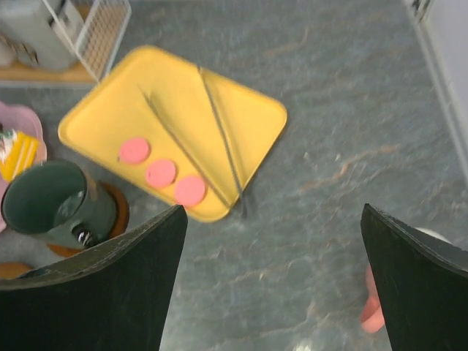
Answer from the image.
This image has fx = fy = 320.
the dark-green mug sideways distance from gripper: 28.2 cm left
L/R of the yellow tray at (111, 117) w.r.t. gripper: left
jaw tip to the brown saucer at (120, 204) distance: 35.2 cm
